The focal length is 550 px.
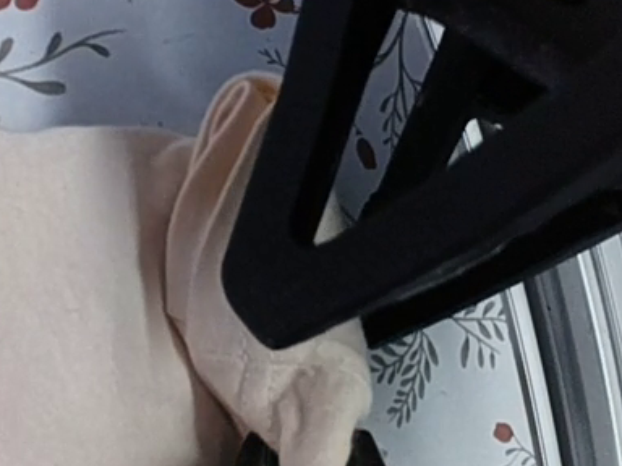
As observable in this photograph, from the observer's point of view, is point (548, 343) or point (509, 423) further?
point (548, 343)

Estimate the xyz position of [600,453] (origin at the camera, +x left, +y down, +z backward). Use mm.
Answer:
(-108, 86, -179)

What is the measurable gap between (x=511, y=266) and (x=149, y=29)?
9.3cm

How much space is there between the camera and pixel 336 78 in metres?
0.071

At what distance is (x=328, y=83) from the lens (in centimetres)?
7.1

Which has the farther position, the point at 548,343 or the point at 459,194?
the point at 548,343

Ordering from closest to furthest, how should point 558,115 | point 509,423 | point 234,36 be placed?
point 558,115, point 234,36, point 509,423

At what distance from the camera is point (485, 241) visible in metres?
0.062

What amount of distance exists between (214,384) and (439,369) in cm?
6.8

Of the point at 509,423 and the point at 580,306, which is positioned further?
the point at 580,306

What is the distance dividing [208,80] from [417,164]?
0.051 meters

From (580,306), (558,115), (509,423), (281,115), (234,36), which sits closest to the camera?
(558,115)

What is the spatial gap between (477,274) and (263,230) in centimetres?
5.2

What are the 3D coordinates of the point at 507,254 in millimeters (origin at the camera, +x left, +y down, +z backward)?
(-40, 5, -107)

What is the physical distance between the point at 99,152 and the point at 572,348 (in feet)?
0.570

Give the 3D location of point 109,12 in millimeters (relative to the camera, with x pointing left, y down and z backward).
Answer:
(45, -48, -109)

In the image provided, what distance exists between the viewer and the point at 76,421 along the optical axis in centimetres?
8.2

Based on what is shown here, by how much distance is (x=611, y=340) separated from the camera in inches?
7.28

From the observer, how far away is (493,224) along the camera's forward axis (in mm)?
60

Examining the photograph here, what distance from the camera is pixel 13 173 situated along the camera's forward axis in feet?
0.278

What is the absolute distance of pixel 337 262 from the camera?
0.233 feet

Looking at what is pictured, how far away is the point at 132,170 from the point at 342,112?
0.143 feet

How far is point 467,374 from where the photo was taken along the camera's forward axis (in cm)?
14.1
